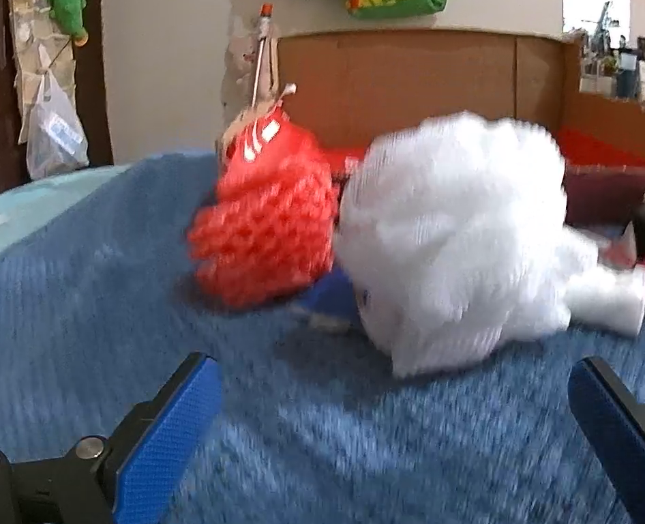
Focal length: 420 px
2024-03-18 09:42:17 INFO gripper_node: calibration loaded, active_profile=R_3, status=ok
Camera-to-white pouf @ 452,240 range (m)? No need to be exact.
Approximately 0.11 meters.
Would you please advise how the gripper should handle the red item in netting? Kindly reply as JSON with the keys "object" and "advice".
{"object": "red item in netting", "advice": "Close the jaws gently around its body and lift slowly, taking care not to snag the netting."}
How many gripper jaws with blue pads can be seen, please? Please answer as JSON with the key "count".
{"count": 2}
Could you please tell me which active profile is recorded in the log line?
The active profile recorded in the log line is R_3.
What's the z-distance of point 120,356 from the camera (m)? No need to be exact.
Around 0.16 meters.
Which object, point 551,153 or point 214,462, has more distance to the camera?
That's point 551,153.
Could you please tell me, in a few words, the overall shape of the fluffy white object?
Roughly round and puffy
